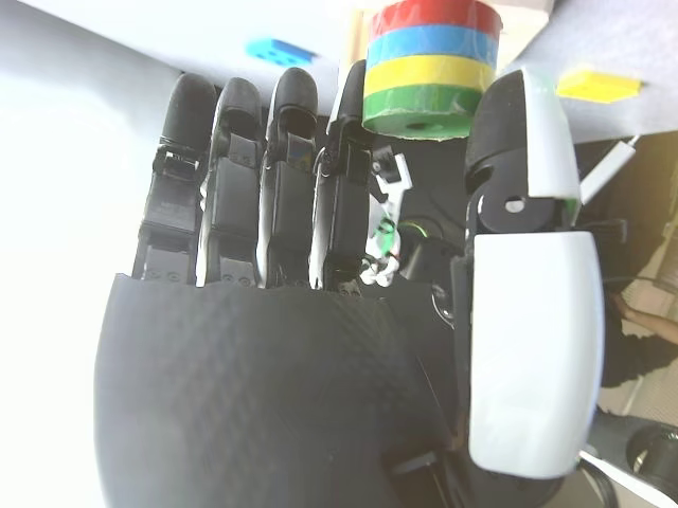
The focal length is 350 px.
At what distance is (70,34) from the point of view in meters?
0.325

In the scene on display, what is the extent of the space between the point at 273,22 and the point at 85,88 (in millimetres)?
256

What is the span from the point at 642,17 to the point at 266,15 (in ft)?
0.701

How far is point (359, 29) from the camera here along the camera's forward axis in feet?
0.596

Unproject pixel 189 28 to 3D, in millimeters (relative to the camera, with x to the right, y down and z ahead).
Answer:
(-130, -203, 277)

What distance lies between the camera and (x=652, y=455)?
1.562ft

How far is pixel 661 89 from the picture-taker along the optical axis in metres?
0.256

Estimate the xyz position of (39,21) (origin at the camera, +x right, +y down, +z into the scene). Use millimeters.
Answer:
(-276, -230, 297)

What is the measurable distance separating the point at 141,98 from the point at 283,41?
25.8cm

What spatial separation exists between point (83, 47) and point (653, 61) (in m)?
0.487

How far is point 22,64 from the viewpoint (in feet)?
0.969

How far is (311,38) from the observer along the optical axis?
0.265 meters

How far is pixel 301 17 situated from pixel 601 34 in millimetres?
178

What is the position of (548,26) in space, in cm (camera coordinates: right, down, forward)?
(10.9, -13.8, 18.7)

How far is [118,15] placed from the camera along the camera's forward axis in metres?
0.265

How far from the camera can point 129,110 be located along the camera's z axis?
1.383ft

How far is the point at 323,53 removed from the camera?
0.978ft

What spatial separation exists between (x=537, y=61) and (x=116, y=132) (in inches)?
17.65
